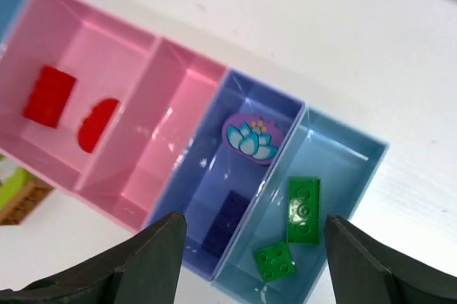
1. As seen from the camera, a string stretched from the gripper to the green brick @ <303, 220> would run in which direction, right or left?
right
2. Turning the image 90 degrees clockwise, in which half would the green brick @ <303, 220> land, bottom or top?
bottom
